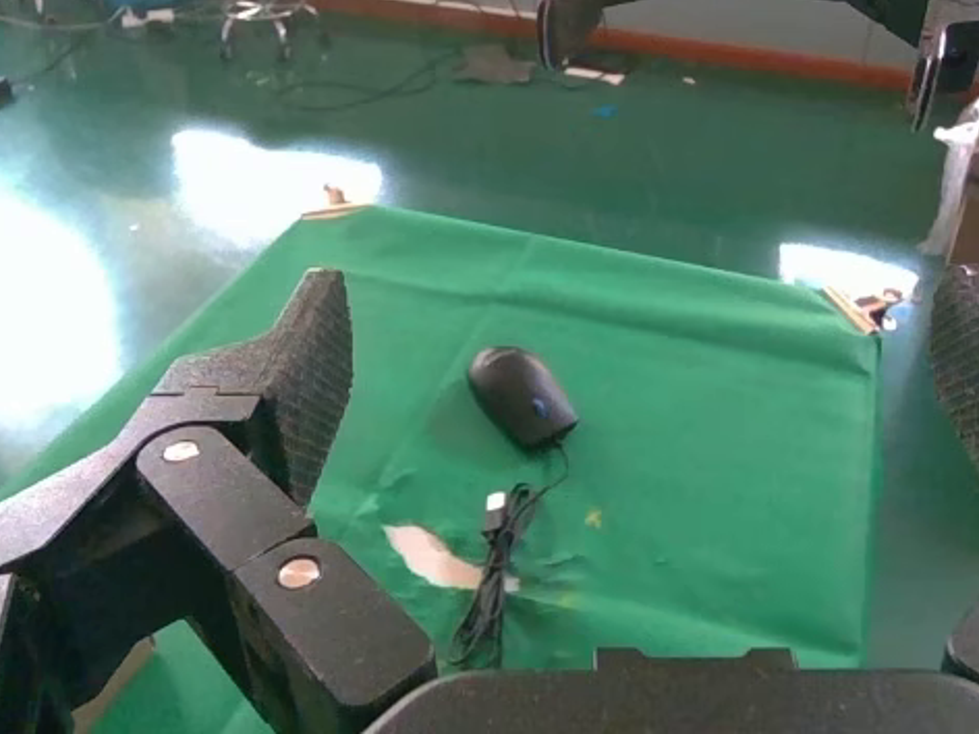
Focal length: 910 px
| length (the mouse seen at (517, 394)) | 9.3 centimetres |
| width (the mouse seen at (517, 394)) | 5.4 centimetres |
